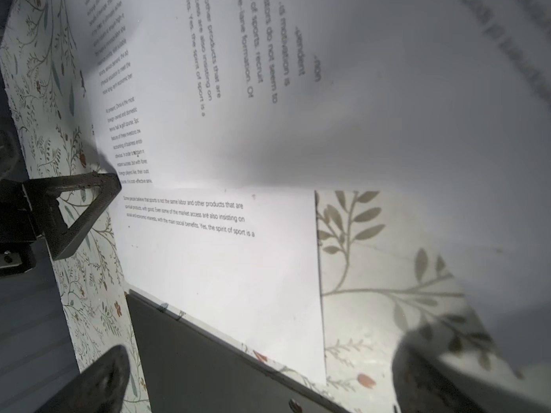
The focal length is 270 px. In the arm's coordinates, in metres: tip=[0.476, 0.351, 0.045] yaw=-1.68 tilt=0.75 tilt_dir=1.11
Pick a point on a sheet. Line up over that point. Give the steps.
Sheet: at (219, 250)
Where the gripper would land: (307, 318)
Gap right in the picture ≈ -0.057 m
Gap up in the picture ≈ 0.016 m
Picture right, in the arm's axes = (cos(yaw), sin(yaw)) = (cos(-1.68), sin(-1.68)) = (-0.109, -0.994)
Picture up, in the arm's axes = (-sin(yaw), cos(yaw)) = (0.994, -0.109)
Move = gap right × picture right + gap up × picture up = -0.057 × (-0.109, -0.994) + 0.016 × (0.994, -0.109) = (0.022, 0.055) m
Target = tip + move = (0.476, 0.351) + (0.022, 0.055) = (0.498, 0.406) m
Length of the move = √(0.022² + 0.055²) = 0.059 m
Already lined up (within 0.02 m)? 0.059 ≥ 0.02, so no
